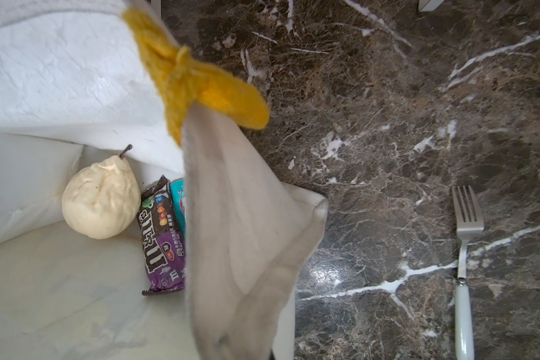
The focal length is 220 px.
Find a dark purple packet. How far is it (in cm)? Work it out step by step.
Location: (162, 239)
Opposite edges: (157, 182), (164, 293)
Size in the image = √((164 − 157)² + (293 − 182)²) = 111 px
Actual size ≈ 12.3 cm
Distance = focal length × actual size / size in the image = 220 × 12.3 / 111 = 24.4 cm
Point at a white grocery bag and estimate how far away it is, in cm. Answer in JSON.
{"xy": [74, 101], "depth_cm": 11.4}
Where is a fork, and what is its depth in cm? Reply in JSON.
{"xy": [469, 220], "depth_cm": 22.4}
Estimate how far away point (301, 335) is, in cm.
27.5
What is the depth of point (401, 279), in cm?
25.1
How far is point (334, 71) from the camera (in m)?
0.239
